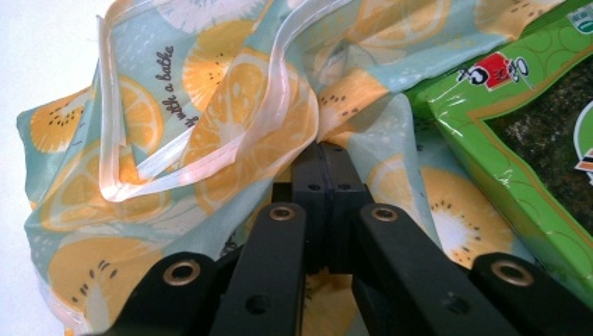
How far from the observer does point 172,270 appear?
0.192ft

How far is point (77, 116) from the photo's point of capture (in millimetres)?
117

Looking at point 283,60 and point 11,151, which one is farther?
point 11,151

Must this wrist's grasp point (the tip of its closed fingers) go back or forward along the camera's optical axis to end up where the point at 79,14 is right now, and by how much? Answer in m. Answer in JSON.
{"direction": "forward", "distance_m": 0.059}

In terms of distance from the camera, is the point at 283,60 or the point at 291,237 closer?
the point at 291,237

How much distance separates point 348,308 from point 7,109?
0.181 metres

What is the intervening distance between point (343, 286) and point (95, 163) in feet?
0.277

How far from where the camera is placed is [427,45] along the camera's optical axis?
0.348 feet

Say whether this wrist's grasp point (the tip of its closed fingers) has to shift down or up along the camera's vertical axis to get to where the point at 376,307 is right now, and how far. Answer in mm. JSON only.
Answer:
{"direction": "down", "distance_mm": 29}

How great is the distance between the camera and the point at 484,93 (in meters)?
0.098

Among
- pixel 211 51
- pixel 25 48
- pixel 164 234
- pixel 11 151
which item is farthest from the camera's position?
pixel 25 48

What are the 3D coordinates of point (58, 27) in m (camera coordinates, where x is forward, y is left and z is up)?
(0.169, 0.134, 0.079)

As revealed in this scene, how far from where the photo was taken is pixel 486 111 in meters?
0.096

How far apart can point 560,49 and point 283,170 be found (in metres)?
0.103

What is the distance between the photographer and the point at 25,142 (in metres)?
0.124

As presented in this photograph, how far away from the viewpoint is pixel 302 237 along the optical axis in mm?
64

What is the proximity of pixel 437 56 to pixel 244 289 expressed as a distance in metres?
0.097

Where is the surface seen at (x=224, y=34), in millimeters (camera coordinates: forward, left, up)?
(114, 27, 50)

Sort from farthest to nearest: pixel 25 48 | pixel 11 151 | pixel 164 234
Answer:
pixel 25 48, pixel 11 151, pixel 164 234

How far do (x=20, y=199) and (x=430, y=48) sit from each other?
0.171 m

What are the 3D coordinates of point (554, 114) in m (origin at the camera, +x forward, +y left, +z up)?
(0.095, -0.081, 0.017)

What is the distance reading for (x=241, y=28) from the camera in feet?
0.372

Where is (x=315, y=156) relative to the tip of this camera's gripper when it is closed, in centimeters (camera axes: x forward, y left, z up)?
(-2.3, 0.4, 0.5)

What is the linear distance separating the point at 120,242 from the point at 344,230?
59 millimetres

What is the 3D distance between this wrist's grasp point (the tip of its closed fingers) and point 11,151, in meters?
0.140

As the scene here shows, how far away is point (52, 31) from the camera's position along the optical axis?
0.550 feet

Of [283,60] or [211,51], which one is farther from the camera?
[211,51]
